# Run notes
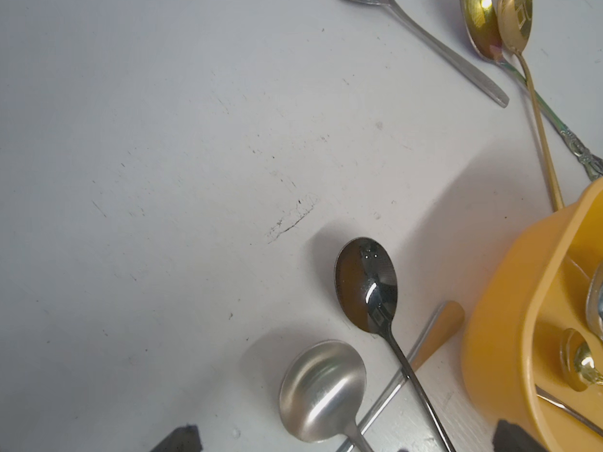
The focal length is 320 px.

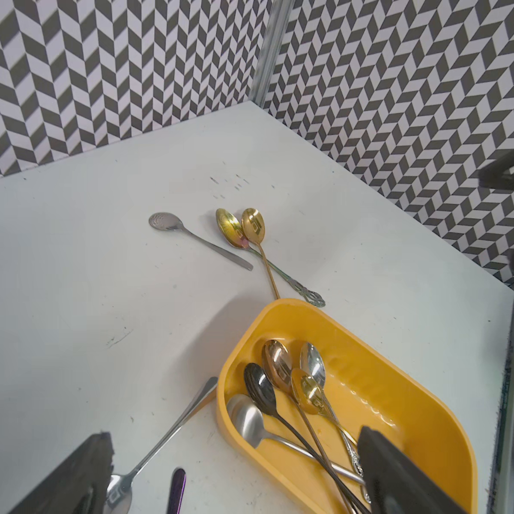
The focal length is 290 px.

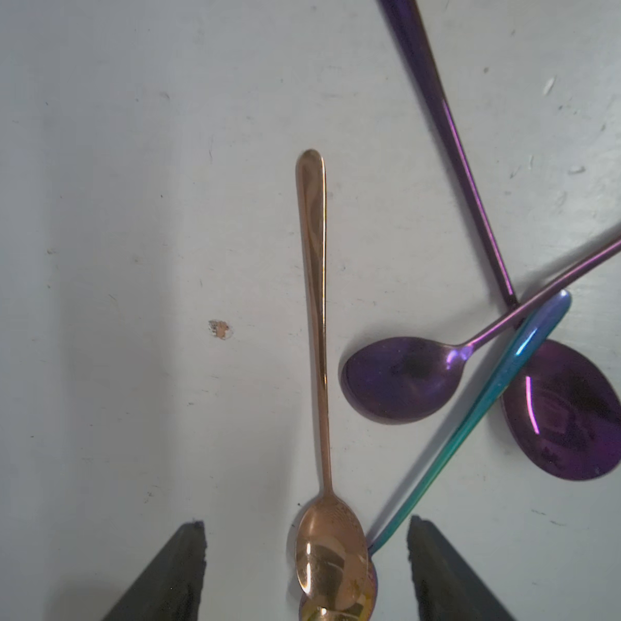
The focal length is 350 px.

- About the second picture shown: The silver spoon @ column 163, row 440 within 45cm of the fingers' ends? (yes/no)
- Yes.
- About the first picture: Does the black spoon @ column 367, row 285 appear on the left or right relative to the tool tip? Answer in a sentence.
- Relative to the end effector, the black spoon @ column 367, row 285 falls on the right.
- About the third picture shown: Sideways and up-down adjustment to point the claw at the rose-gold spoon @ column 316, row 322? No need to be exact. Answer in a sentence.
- To center the rose-gold spoon @ column 316, row 322 on the tool axis, the gripper moves 1cm to the right and 2cm up.
